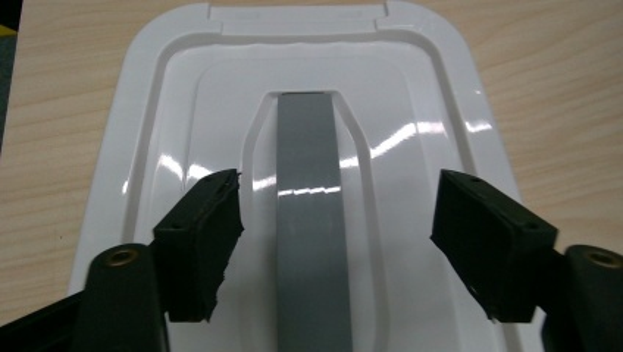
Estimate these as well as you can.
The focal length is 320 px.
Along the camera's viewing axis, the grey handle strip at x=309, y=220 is twelve centimetres out.
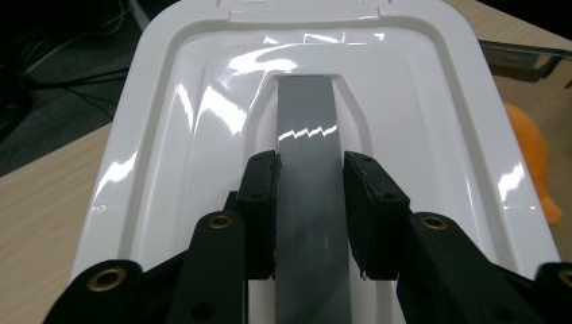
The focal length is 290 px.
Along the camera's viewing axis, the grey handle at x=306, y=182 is ten centimetres out.
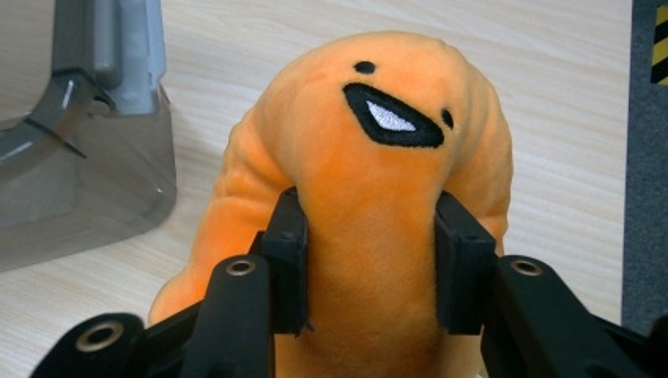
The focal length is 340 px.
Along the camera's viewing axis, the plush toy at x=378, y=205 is eight centimetres out.
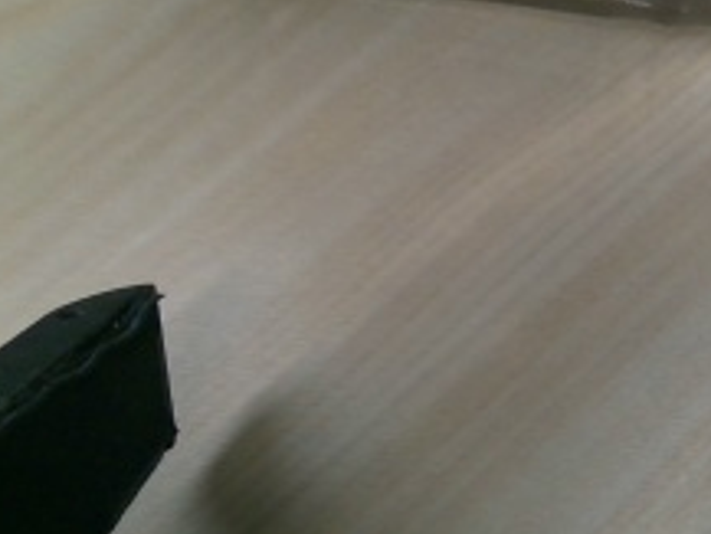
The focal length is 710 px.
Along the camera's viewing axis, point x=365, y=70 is thirteen centimetres out.
